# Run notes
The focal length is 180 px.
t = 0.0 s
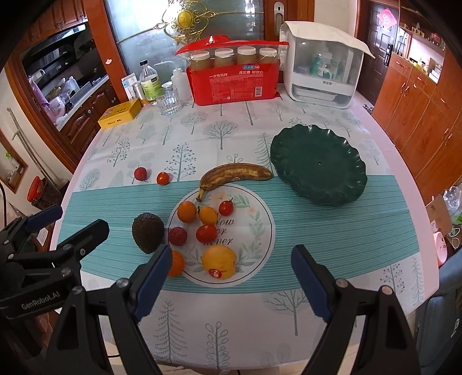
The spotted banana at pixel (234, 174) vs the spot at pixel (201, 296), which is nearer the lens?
spot at pixel (201, 296)
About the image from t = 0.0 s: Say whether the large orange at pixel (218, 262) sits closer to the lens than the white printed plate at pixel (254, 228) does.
Yes.
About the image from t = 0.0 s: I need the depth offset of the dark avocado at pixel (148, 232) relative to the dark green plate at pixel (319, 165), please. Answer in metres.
-0.096
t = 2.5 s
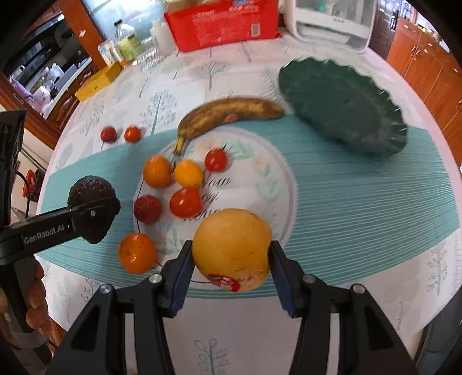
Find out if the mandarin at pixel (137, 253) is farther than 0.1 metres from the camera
Yes.
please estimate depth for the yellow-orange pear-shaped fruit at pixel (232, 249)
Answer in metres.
0.094
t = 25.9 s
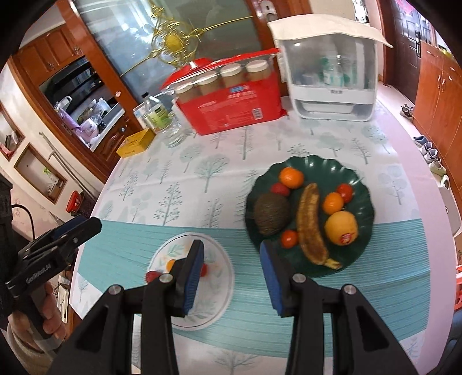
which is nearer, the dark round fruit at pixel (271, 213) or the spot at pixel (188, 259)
spot at pixel (188, 259)
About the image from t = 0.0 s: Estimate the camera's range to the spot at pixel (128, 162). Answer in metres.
0.434
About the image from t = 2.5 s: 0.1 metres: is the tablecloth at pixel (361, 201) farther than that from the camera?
Yes.
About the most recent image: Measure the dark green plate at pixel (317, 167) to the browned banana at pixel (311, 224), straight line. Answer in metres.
0.139
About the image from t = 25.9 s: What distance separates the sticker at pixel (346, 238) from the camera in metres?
0.217
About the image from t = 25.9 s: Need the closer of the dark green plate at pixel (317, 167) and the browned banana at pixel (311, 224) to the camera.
browned banana
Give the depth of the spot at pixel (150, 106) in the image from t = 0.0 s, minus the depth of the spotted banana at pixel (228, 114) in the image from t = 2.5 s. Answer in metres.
0.385
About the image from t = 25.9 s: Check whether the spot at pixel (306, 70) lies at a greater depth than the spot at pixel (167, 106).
No.
